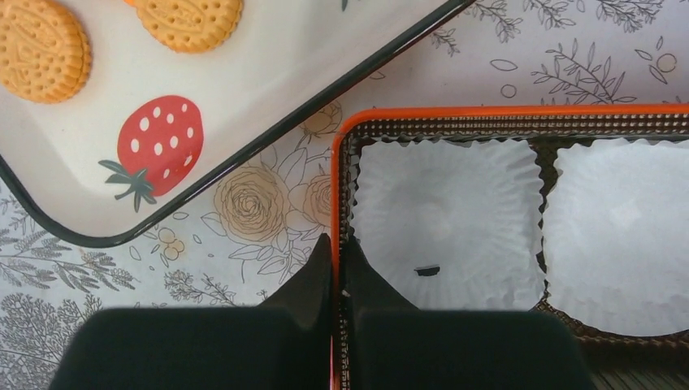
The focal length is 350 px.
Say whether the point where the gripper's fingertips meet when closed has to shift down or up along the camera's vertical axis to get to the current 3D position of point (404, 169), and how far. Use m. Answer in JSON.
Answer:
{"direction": "up", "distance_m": 0.031}

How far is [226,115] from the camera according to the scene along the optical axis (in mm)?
163

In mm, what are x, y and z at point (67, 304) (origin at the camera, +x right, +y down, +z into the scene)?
(-161, 61, 200)

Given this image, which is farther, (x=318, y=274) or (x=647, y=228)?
(x=647, y=228)

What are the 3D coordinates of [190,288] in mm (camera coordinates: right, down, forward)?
(-84, 48, 187)

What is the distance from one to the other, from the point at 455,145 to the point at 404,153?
21 millimetres

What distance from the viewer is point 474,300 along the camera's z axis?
0.157 meters

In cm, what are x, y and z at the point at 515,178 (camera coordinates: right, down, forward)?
(7.1, -0.9, 14.6)

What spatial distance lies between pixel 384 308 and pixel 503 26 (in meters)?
0.130

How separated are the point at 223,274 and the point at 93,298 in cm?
8.3

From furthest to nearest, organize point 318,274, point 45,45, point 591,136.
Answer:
point 45,45 → point 591,136 → point 318,274

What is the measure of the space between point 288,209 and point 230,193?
0.030 metres

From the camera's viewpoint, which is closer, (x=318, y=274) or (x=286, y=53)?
(x=318, y=274)

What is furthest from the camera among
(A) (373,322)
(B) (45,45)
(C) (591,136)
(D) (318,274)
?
(B) (45,45)

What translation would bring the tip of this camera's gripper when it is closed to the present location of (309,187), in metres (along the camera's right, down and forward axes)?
(-0.015, -0.024, 0.019)

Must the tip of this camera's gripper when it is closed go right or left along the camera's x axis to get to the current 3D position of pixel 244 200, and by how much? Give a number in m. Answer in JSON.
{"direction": "left", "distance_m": 0.048}

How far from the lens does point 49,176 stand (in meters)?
0.185

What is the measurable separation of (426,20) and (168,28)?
11.0 cm

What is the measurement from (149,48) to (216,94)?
0.128 ft

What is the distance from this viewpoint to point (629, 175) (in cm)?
14.2

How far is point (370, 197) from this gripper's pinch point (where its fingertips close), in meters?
0.024

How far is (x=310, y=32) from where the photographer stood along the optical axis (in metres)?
0.153

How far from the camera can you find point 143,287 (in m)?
0.191

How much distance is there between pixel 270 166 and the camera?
6.67 inches

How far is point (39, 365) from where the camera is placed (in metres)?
0.210

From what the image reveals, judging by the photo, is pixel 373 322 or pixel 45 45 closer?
pixel 373 322

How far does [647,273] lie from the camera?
0.148 m
